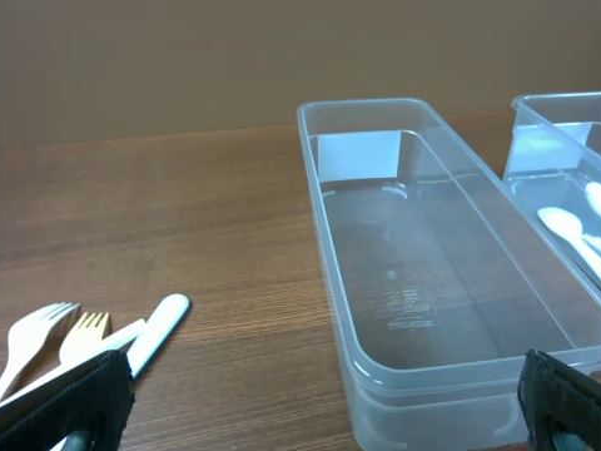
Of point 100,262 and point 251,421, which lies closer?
point 251,421

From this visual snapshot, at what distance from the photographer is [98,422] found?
0.280ft

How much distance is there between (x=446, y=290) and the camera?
1.077ft

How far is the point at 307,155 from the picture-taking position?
1.068ft

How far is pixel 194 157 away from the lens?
53.8 centimetres

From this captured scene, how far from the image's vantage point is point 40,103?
0.561 metres

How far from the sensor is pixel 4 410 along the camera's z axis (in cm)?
6.9

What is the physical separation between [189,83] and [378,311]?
1.372ft

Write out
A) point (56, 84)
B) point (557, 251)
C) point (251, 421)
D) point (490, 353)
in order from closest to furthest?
point (557, 251) < point (251, 421) < point (490, 353) < point (56, 84)

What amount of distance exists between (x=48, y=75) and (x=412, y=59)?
1.603ft

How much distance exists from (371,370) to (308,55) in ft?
1.602

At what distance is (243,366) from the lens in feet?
0.922

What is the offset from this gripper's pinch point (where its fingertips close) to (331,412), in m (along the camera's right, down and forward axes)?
(0.014, 0.082, 0.155)

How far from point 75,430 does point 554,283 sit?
0.234 m

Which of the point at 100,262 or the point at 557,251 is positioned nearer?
the point at 557,251

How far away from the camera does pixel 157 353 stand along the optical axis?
0.294 m

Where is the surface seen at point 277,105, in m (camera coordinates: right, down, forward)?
(-0.032, -0.174, 0.595)

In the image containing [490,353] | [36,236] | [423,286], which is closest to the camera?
[490,353]

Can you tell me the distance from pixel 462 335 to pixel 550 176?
0.612ft

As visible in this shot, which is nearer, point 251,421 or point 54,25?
point 251,421

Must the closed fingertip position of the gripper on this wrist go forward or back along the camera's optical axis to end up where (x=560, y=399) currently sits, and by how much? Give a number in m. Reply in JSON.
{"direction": "back", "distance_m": 0.020}

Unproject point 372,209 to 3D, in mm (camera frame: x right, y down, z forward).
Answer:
(76, -16, 423)

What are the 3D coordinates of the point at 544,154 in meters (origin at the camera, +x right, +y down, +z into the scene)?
(0.231, -0.067, 0.368)

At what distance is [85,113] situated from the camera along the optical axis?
0.574 metres

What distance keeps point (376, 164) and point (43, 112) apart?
455 millimetres

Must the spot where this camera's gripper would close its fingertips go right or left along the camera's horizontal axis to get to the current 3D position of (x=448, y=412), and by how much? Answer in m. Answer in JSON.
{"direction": "right", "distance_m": 0.060}

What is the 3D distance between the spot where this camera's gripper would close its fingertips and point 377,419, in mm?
110
